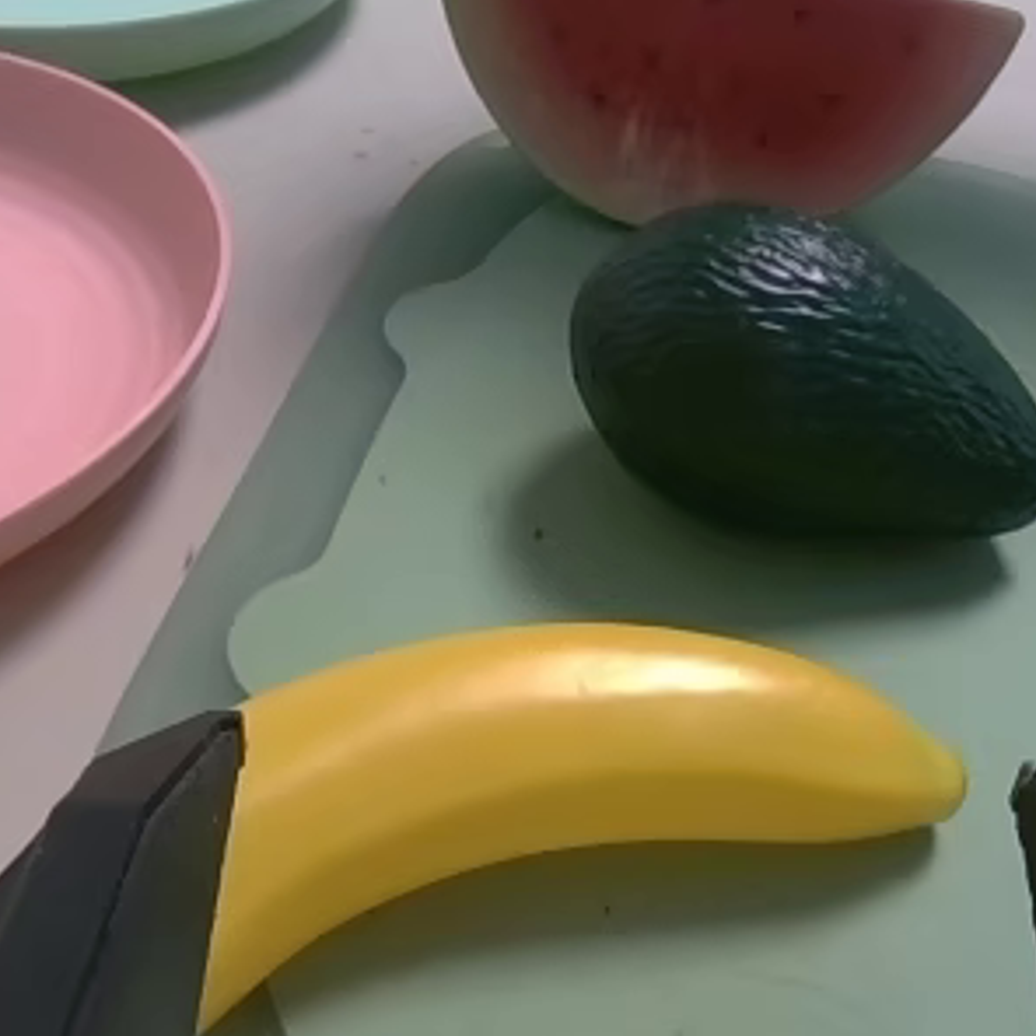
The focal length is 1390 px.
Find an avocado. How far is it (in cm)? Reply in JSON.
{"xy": [775, 376], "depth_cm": 24.3}
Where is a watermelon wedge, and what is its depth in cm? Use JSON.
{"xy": [673, 71], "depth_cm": 31.1}
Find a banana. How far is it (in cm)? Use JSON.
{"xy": [418, 764], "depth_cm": 19.9}
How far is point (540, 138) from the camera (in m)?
0.330
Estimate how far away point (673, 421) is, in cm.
25.0
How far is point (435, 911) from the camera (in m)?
0.217
